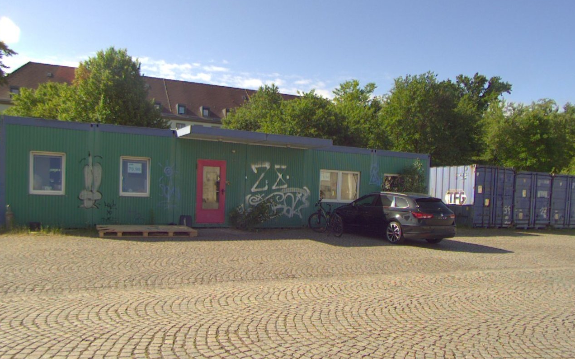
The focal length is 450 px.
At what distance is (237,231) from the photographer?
12.6m

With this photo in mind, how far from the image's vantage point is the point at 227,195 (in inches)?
583

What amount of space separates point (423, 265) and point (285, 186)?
744 centimetres

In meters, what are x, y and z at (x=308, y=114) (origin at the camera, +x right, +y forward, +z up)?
(1.67, 38.84, 5.30)

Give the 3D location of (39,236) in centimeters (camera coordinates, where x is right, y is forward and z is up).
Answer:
(-565, 964, -124)

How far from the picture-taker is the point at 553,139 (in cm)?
5326

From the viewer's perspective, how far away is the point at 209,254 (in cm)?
889

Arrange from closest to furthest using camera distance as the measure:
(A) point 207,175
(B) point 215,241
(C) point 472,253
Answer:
(B) point 215,241, (C) point 472,253, (A) point 207,175

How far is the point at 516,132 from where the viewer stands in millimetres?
54963

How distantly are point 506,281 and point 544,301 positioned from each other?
1582 millimetres

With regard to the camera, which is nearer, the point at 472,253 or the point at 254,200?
the point at 472,253

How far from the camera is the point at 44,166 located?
13.8 meters

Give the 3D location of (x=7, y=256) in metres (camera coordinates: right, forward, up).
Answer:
(-4.90, 7.35, -1.29)

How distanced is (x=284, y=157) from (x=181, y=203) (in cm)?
401

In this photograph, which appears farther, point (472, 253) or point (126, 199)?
point (126, 199)

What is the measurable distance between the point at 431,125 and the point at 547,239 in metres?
30.4

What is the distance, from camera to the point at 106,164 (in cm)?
1286

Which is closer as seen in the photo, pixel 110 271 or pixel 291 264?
pixel 110 271

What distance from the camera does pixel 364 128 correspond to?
142ft

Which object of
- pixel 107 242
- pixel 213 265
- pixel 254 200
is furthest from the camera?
pixel 254 200

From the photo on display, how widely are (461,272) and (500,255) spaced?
3.38 metres

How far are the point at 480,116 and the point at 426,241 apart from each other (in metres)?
50.3

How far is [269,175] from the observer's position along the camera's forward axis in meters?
15.6
